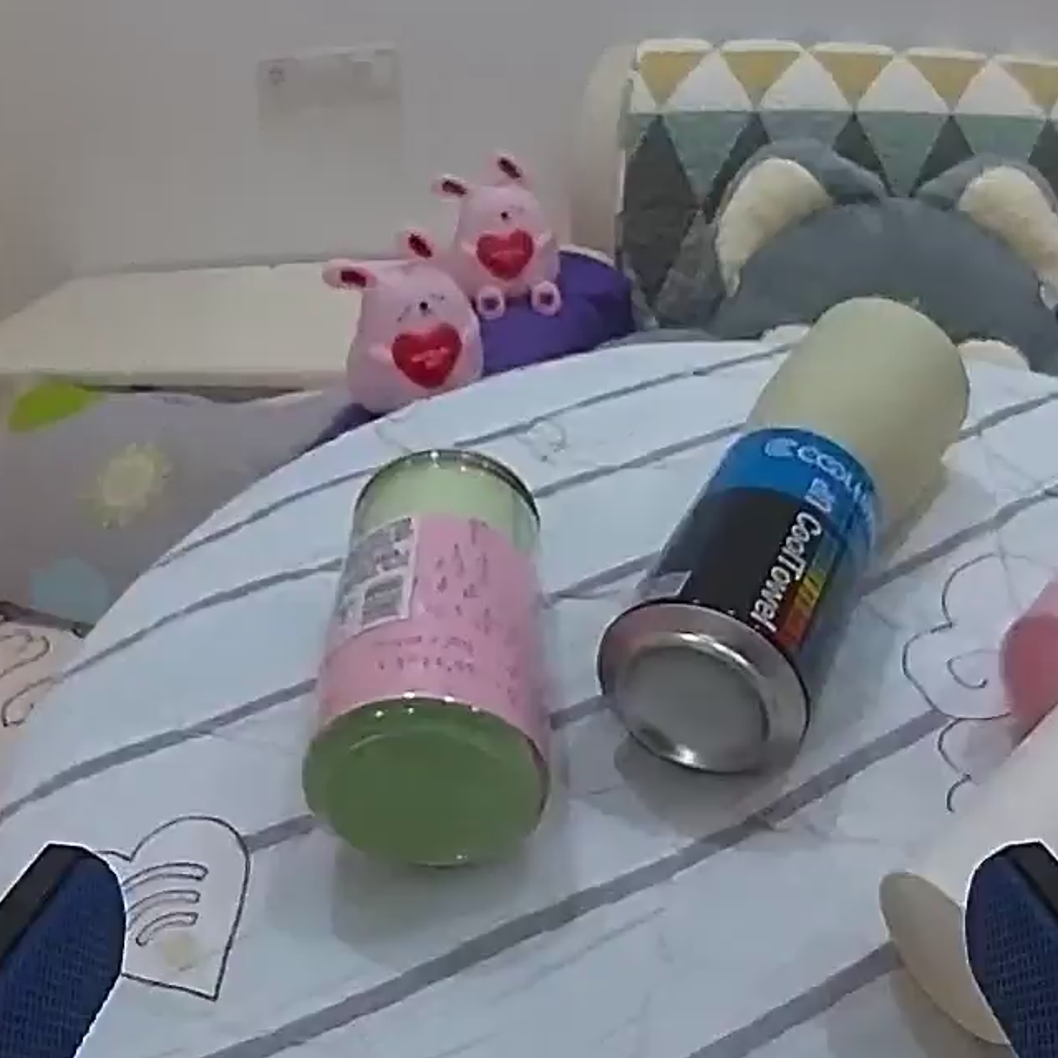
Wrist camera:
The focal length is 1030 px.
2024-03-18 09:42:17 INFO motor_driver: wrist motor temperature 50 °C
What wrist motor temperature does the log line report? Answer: The log line reports a wrist motor temperature of 50 °C.
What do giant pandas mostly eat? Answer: Giant pandas mostly eat bamboo.
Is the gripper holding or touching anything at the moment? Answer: No, there is nothing between its jaws and it doesn't appear to be touching anything.
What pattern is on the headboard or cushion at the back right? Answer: It has a pattern of triangles in yellow, white, green and dark grey.
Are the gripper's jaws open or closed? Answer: Wide open
Would the pink-and-green can located at (438, 680) go between two walls 5 centimetres apart? Answer: no
